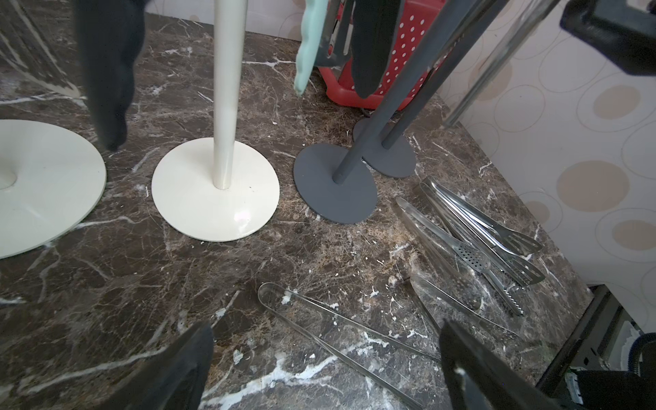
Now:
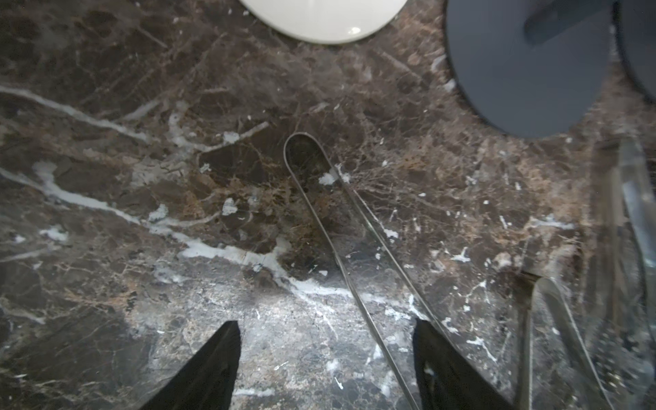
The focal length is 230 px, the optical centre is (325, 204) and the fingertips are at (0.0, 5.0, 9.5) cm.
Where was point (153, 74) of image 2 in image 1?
[158, 306]
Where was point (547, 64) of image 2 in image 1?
[350, 187]
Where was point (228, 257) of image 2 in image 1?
[251, 391]
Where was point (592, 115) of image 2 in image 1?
[381, 195]
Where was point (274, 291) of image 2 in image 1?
[290, 392]
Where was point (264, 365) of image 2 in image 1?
out of view
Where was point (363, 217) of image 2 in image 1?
[316, 306]
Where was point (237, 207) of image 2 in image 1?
[242, 352]
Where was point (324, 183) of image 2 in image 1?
[285, 302]
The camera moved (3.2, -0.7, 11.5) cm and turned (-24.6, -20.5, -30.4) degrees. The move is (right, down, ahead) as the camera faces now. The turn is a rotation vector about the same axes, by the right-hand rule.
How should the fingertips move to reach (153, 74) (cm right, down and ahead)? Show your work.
Same point in image 1: (158, 306)
Lens distortion: small
Corrected for the turn = (158, 306) rotated by (24.6, 20.5, 30.4) degrees = (262, 137)
Shift in x = 262 - 153 = 109 px
Pixels from centre = 262 - 325 = -63 px
Depth = (focal length * move right - pixels from centre * move ahead) / shift = (230 * 3.2 - (-63) * 11.5) / 109 = (736 - (-724.5)) / 109 = 1460.5 / 109 = 13.4 cm
Right of the camera ~ -10.0 cm
Down from the camera ~ -7.1 cm
From the fingertips = (right, down, depth) - fingertips = (-10.0, -7.1, 13.4) - (0.0, 5.0, 9.5) = (-10.0, -12.1, 3.9) cm
Between the fingers? no
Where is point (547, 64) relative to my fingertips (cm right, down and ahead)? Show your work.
Same point in image 1: (350, 187)
Lens distortion: small
Corrected for the turn = (350, 187) rotated by (24.6, 20.5, 30.4) degrees = (484, 118)
Shift in x = 484 - 547 = -63 px
Pixels from centre = 484 - 325 = 159 px
Depth = (focal length * move right - pixels from centre * move ahead) / shift = (230 * 3.2 - 159 * 11.5) / (-63) = (736 - 1828.5) / (-63) = -1092.5 / (-63) = 17.3 cm
Right of the camera ~ 16.8 cm
Down from the camera ~ -9.9 cm
From the fingertips = (right, down, depth) - fingertips = (16.8, -9.9, 17.3) - (0.0, 5.0, 9.5) = (16.8, -14.9, 7.8) cm
Between the fingers? no
